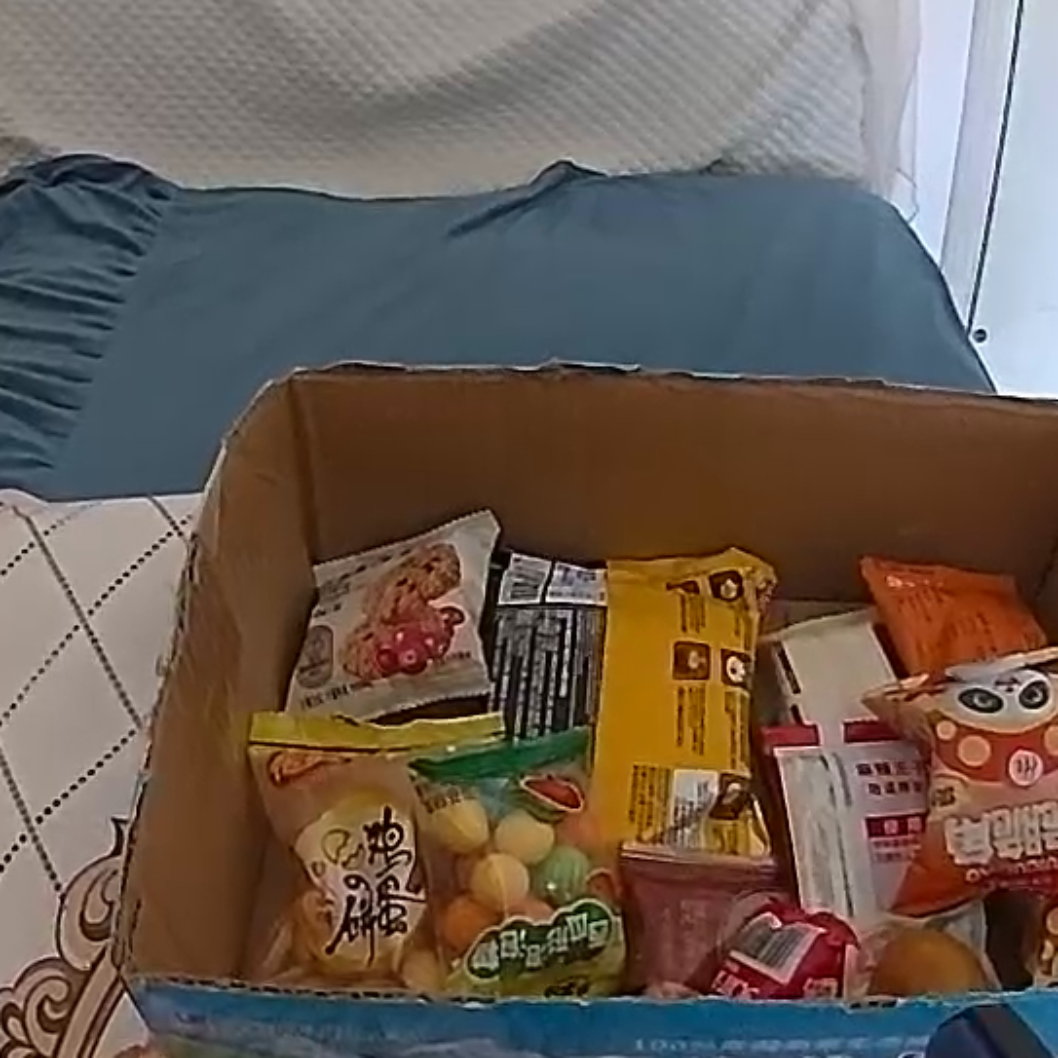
- breadth of the long yellow wrapper (cm): 5
- the long yellow wrapper depth (from camera) (cm): 39
